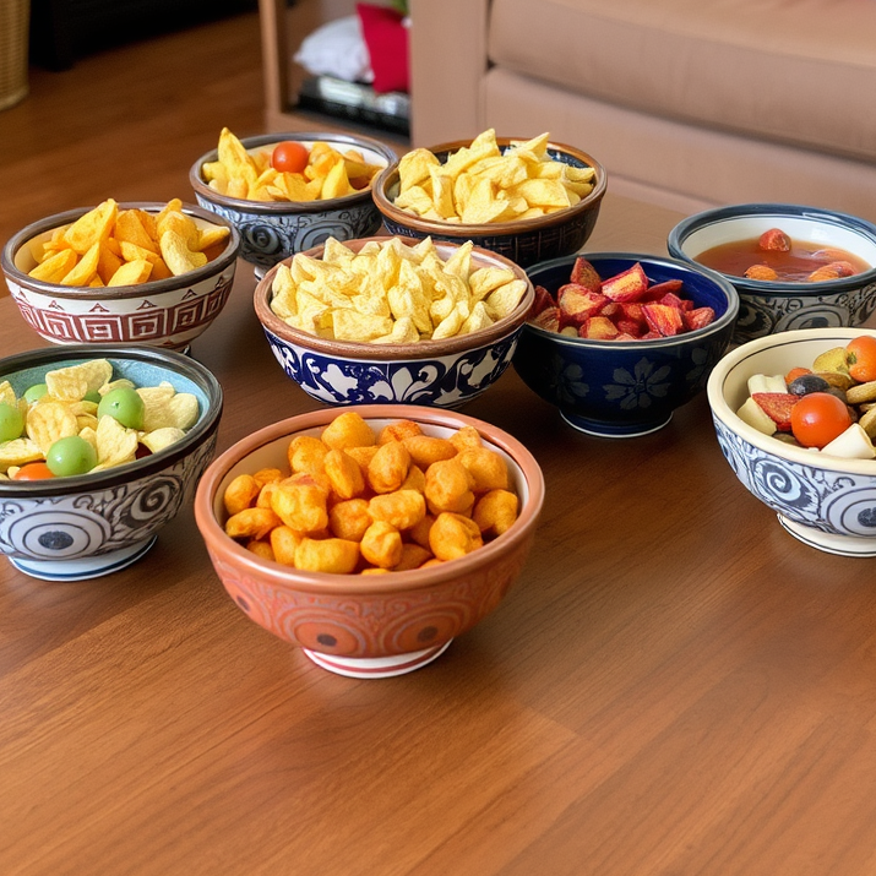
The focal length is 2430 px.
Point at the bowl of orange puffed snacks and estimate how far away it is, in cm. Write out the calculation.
Location: (370, 531)
Endpoints: (207, 542), (538, 516)
Span in the image = √((538 − 207)² + (542 − 516)²) = 332 px
Real span ≈ 16.4 cm
Depth = focal length × real span / span in the image = 2430 × 16.4 / 332 = 120.0 cm
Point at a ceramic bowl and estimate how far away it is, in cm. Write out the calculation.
Location: (352, 599)
Endpoints: (210, 556), (520, 566)
Span in the image = √((520 − 210)² + (566 − 556)²) = 310 px
Real span ≈ 15.0 cm
Depth = focal length × real span / span in the image = 2430 × 15.0 / 310 = 117.6 cm
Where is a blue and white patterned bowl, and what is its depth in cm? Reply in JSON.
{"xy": [65, 502], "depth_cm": 124.0}
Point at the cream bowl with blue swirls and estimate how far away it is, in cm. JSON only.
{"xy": [868, 483], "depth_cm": 125.9}
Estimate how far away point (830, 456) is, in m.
1.27
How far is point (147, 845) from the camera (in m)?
1.11
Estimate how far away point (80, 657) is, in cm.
123.4
